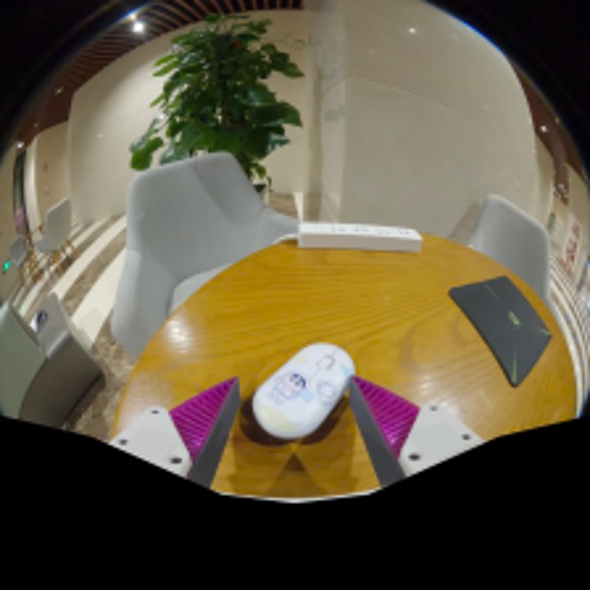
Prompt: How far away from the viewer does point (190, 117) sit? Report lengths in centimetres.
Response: 83.3 centimetres

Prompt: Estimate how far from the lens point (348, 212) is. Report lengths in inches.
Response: 32.3 inches

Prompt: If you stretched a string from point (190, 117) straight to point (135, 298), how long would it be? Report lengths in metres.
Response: 1.008 metres

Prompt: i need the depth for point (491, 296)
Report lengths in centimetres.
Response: 29.3 centimetres

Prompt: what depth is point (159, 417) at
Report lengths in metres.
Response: 0.087 metres

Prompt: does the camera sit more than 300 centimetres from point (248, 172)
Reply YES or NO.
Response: NO

